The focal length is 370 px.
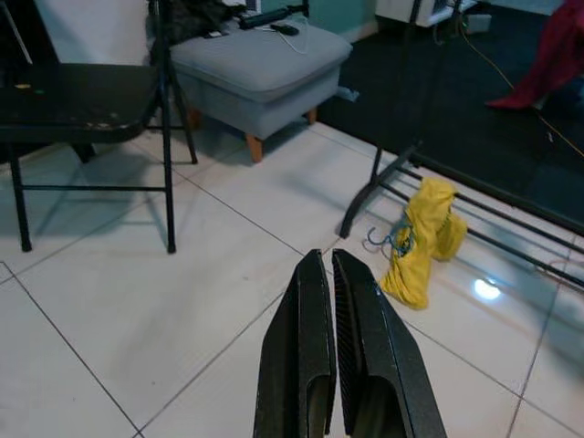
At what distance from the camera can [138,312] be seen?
88.5 cm

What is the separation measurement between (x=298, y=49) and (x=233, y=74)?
26.5cm

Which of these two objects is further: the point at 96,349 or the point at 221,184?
the point at 221,184

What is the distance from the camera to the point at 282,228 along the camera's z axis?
110.3 cm

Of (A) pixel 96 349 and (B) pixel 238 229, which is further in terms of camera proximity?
(B) pixel 238 229

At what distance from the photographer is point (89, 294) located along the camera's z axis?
91.3 centimetres

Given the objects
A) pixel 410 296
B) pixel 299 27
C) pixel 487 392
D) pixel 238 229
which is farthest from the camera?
pixel 299 27

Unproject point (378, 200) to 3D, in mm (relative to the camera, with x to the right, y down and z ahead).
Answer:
(272, -51, 1217)

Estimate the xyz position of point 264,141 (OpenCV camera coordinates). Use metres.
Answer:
(-0.117, -0.282, 1.418)

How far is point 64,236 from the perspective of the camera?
3.394 feet

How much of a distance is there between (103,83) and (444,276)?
1.017 m

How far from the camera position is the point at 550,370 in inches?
33.46

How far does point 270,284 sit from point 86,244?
0.525 m

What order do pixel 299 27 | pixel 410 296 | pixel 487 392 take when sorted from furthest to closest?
1. pixel 299 27
2. pixel 410 296
3. pixel 487 392

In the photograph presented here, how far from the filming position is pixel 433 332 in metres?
0.897

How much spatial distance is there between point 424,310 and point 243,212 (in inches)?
22.93

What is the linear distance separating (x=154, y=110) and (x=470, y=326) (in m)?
0.932

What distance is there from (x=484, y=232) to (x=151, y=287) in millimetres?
982

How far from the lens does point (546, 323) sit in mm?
934

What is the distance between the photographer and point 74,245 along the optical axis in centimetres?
101.3

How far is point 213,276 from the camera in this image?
96.8cm

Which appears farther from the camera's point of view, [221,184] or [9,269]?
[221,184]

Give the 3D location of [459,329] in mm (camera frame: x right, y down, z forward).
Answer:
(400, 277, 906)
